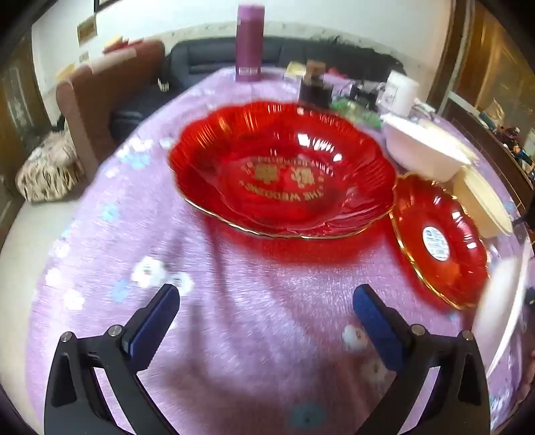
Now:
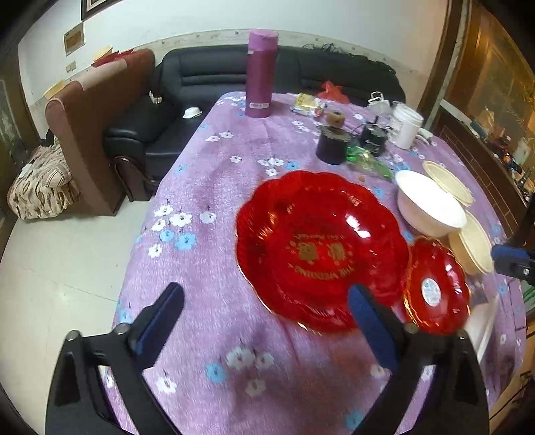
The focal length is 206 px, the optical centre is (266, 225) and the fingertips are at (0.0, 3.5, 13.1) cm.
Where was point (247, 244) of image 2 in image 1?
[190, 156]
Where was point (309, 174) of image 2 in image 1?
[275, 103]
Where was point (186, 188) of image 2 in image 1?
[155, 124]
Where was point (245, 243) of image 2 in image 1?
[187, 153]
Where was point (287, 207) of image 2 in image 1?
[245, 129]
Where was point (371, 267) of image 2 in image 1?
[345, 192]
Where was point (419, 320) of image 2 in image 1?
[421, 271]
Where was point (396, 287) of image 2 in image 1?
[380, 213]
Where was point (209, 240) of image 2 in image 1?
[162, 159]
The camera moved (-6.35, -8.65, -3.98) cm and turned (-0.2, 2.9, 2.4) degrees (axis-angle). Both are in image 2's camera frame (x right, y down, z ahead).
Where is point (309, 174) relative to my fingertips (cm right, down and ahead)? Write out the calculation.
In image 1: (275, 103)
Lens distortion: too large to triangulate
Estimated depth ~ 25.6 cm
Right of the camera ~ 5.5 cm
Down from the camera ~ -6.5 cm
Offset = (right, down, depth) - fingertips = (5.5, -6.5, 25.6) - (0.0, 3.5, 13.1) = (5.5, -10.0, 12.5) cm
Between the fingers? no
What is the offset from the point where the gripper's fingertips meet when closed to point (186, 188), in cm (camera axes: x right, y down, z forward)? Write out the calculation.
In image 1: (155, 124)
Lens distortion: too large to triangulate
Estimated depth ~ 27.4 cm
Right of the camera ~ -11.4 cm
Down from the camera ~ -5.2 cm
Offset = (right, down, depth) - fingertips = (-11.4, -5.2, 27.4) - (0.0, 3.5, 13.1) = (-11.4, -8.7, 14.3) cm
Between the fingers? no
